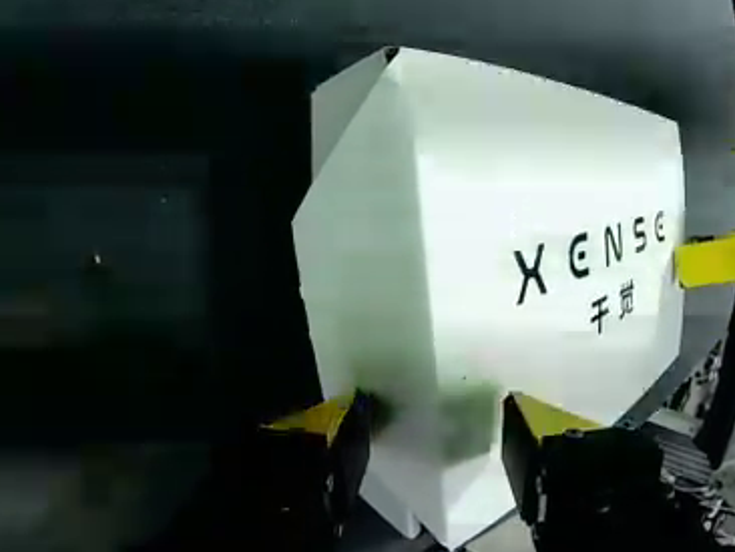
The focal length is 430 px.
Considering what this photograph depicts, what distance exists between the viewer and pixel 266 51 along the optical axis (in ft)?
0.365

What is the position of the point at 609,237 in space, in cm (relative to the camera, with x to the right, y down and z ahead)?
(8.9, -1.3, 13.8)

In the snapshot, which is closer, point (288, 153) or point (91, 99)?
point (91, 99)

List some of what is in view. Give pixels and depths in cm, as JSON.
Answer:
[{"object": "box", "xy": [474, 229], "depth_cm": 9.6}]

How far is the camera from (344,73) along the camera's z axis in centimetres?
9.8

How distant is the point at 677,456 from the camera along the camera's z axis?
1378mm

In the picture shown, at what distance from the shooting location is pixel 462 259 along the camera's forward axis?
9.6cm

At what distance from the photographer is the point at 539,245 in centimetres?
11.1

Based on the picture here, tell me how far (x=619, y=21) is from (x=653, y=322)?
191 millimetres

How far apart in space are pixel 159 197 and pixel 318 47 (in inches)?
2.59

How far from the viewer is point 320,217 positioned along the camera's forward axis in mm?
113

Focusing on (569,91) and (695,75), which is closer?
(569,91)

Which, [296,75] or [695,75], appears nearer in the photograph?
[296,75]

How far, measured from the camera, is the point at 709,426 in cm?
95.2

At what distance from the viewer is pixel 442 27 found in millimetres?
139

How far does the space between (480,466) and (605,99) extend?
0.136 m

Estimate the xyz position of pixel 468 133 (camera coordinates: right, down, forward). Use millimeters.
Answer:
(23, -33, 92)

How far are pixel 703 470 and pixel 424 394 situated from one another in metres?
2.001
